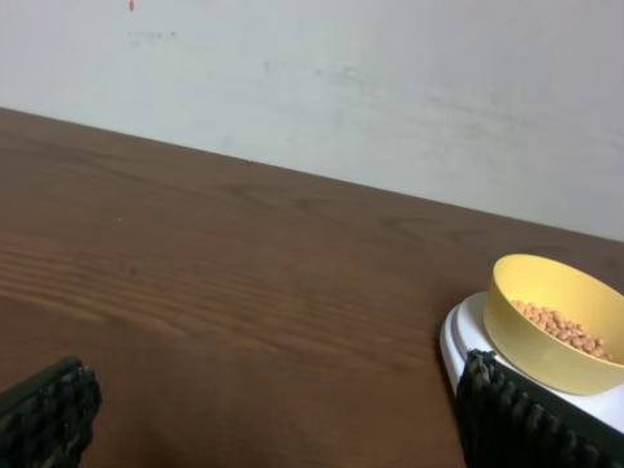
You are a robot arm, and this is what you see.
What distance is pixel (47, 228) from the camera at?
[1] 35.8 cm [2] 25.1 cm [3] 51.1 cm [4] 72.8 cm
1
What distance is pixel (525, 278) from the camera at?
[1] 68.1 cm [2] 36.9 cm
2
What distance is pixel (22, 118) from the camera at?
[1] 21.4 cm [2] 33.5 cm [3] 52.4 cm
3
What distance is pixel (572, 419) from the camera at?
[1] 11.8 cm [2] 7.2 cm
2
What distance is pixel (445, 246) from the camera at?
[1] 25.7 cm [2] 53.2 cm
2
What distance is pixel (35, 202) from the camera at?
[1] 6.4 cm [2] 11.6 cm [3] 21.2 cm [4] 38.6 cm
4
